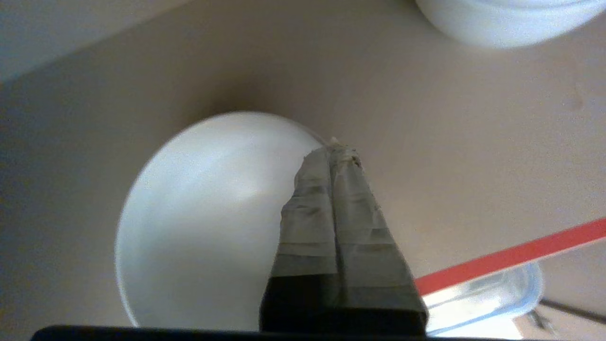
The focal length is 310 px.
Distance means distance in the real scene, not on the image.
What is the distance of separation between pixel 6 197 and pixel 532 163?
14.68 inches

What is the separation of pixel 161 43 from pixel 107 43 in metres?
0.054

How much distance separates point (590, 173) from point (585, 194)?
13mm

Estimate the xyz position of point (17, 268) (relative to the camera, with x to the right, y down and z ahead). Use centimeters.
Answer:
(-20.5, 6.9, 21.4)

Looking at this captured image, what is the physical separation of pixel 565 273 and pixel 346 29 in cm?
35.1

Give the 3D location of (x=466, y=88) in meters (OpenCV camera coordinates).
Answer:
(0.106, -0.054, 0.194)

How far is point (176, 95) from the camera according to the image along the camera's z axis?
0.757ft

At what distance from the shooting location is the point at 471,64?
19.7cm

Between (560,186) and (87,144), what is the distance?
32.4 centimetres

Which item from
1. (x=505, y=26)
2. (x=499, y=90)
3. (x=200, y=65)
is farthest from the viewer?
(x=200, y=65)

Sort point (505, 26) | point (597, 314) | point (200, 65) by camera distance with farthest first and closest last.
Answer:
point (597, 314)
point (200, 65)
point (505, 26)

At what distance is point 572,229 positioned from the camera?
0.162m

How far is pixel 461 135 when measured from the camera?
0.187 m

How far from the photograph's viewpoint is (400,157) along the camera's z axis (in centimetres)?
19.1

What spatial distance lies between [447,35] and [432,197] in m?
0.113

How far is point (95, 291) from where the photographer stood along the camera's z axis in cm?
20.1

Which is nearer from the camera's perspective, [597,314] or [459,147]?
[459,147]

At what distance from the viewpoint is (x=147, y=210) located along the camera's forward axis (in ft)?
0.504

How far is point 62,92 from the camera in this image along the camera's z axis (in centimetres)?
25.3

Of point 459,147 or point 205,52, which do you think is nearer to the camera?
point 459,147

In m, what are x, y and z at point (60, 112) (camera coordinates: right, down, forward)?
(-0.201, -0.050, 0.248)

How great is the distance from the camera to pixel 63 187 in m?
0.227

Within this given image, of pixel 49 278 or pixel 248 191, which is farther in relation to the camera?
pixel 49 278
